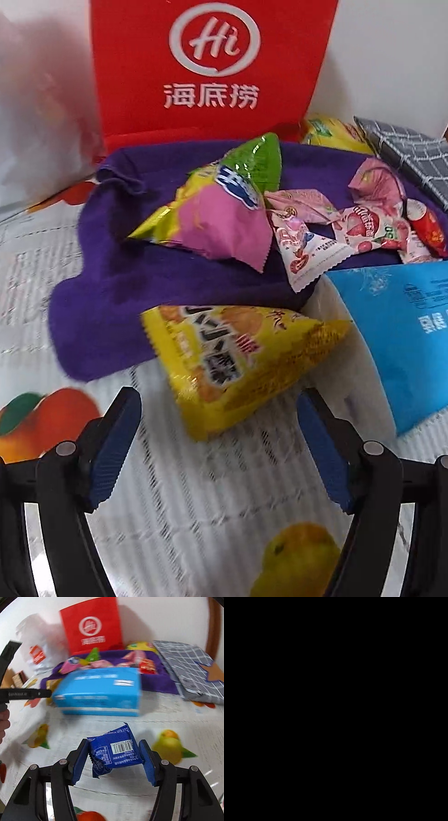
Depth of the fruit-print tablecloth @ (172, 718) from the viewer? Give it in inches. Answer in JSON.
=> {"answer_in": 6.8}
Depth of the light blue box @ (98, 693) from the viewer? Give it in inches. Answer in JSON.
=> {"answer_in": 6.1}
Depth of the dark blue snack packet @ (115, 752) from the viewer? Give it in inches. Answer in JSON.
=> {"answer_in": 3.8}
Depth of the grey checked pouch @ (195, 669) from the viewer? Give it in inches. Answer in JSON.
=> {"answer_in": 9.8}
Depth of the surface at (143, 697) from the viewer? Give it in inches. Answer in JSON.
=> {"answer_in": 8.6}
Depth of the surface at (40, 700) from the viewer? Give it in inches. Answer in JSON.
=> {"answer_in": 10.5}
